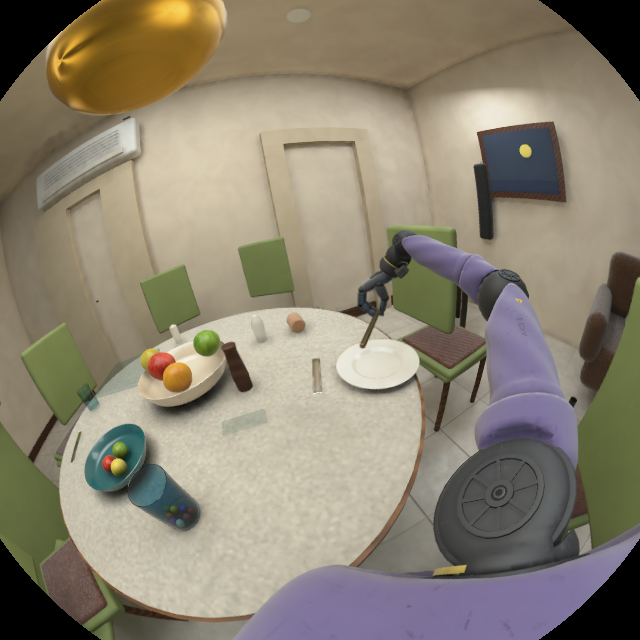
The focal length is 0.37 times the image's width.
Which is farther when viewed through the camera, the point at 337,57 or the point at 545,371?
the point at 337,57

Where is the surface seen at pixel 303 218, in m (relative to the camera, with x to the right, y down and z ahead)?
(-0.168, -1.035, 2.227)

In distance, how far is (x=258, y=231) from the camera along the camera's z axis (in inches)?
83.51

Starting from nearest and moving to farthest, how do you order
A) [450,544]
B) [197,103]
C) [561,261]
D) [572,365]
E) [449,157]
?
[450,544]
[572,365]
[561,261]
[197,103]
[449,157]

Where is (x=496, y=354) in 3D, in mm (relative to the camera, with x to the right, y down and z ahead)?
(192, 37, 201)

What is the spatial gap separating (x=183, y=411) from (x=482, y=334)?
2430 mm

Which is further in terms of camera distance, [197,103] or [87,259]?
[87,259]

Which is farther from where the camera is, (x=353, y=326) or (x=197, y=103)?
(x=197, y=103)

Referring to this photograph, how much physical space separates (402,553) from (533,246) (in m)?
2.614

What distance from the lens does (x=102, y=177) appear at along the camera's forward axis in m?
1.241

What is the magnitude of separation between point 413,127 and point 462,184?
1.082 metres

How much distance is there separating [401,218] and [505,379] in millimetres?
2901

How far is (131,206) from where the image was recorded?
1.498 m

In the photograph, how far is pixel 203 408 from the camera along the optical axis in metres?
0.636

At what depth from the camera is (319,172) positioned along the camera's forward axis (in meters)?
2.100

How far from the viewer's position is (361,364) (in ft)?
2.358

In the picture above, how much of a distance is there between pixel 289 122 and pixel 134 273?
216.5 centimetres

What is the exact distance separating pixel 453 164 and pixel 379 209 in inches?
45.46

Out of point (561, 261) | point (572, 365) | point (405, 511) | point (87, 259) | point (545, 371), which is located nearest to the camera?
point (545, 371)

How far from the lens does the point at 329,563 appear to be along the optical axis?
229 millimetres

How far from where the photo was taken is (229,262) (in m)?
2.125

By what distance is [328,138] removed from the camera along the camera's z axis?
6.279ft

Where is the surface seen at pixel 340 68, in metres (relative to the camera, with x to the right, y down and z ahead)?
(0.229, -2.804, 1.504)
